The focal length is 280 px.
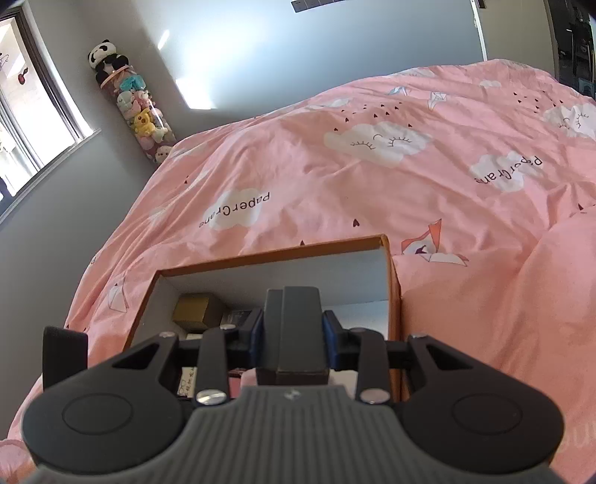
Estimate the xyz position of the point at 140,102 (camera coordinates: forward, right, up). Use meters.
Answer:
(1.556, -1.096, 1.050)

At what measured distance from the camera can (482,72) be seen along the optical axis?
676mm

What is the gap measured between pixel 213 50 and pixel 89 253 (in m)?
1.54

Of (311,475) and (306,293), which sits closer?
(311,475)

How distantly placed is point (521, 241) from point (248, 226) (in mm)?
469

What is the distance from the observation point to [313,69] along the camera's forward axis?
1.54 metres

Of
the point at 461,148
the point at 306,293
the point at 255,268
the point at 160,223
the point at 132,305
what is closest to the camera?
the point at 306,293

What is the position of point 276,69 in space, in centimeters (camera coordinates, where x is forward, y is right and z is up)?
(156.4, -12.1, 119.6)

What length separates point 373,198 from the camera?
437 mm

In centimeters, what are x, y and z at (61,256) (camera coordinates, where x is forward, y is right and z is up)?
(114.6, -129.6, -3.2)

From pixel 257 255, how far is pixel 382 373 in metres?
0.23

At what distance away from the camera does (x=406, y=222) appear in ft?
1.26

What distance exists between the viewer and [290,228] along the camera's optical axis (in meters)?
0.46

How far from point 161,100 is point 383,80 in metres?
1.70

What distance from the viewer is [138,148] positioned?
1.79 meters

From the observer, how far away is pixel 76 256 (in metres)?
1.25

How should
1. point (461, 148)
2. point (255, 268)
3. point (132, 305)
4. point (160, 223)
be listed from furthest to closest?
point (160, 223), point (461, 148), point (132, 305), point (255, 268)

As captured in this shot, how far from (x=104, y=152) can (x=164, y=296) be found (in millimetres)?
1762

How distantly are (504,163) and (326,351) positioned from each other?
512 millimetres

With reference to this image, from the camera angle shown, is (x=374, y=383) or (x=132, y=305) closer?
(x=374, y=383)

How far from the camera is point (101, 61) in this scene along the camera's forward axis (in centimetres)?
127.6

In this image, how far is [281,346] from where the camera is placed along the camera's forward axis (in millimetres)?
105

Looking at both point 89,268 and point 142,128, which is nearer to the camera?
point 89,268
